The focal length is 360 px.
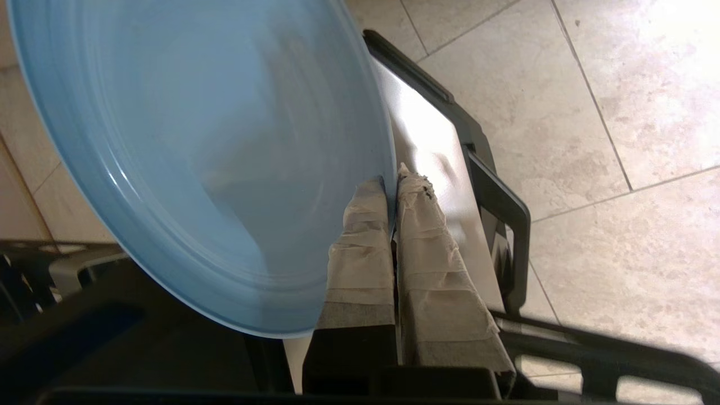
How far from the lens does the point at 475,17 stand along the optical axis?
1.814ft

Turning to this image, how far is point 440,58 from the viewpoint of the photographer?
0.596 m

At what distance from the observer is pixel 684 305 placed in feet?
1.935

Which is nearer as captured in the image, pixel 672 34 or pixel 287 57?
pixel 287 57

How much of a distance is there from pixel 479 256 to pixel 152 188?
36.4 cm

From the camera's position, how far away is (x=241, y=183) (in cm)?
19.4

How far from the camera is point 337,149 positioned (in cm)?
15.8

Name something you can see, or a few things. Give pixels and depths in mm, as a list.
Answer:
- plate [196,141]: 193 mm

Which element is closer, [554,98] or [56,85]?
[56,85]

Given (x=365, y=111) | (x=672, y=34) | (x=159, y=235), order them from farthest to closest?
(x=672, y=34) → (x=159, y=235) → (x=365, y=111)

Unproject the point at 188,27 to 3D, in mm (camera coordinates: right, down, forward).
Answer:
(-79, -79, 162)

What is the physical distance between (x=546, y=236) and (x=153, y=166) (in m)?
0.625

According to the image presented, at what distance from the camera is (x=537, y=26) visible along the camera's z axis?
52.6cm

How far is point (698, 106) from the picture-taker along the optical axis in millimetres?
487

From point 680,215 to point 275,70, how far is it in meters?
0.649

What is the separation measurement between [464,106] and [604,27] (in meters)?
0.212

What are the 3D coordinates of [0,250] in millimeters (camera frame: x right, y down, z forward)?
(-462, 59, 459)

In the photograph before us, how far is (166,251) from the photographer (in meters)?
0.208
